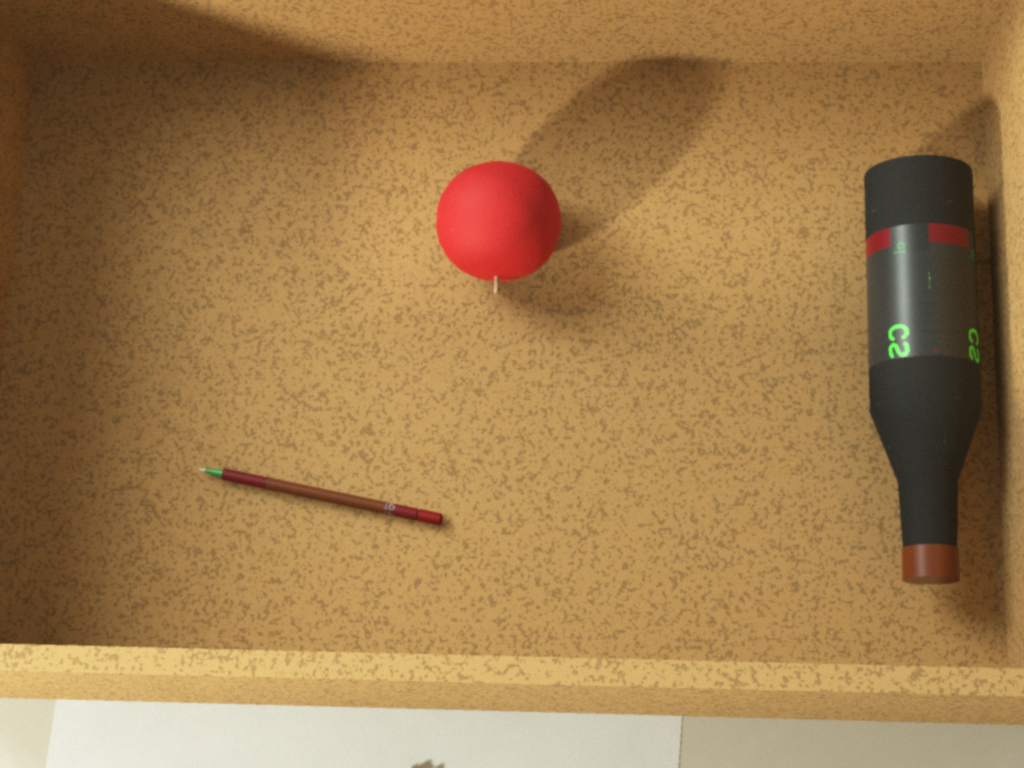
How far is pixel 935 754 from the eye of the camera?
0.923 m

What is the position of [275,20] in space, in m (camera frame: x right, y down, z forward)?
(-0.137, -0.211, 0.998)

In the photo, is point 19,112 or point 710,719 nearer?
point 710,719

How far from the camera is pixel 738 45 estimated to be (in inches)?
39.78

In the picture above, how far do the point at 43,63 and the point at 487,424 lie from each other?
362 mm

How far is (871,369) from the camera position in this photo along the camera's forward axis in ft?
3.086

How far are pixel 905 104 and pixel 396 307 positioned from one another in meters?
0.325

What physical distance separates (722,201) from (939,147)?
13.1 cm

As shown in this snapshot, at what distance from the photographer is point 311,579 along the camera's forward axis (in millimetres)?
967

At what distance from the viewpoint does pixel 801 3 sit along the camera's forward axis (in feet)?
3.144

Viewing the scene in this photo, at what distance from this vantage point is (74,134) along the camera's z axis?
3.439ft

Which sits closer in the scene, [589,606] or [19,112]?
[589,606]

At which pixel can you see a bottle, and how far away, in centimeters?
[923,346], 91.7 centimeters

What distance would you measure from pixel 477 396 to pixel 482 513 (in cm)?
6.8

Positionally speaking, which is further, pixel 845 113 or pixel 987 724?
pixel 845 113

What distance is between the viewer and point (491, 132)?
3.381 feet

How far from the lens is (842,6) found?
960 mm

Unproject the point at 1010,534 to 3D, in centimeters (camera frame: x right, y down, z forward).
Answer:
(26.9, 8.1, 92.8)
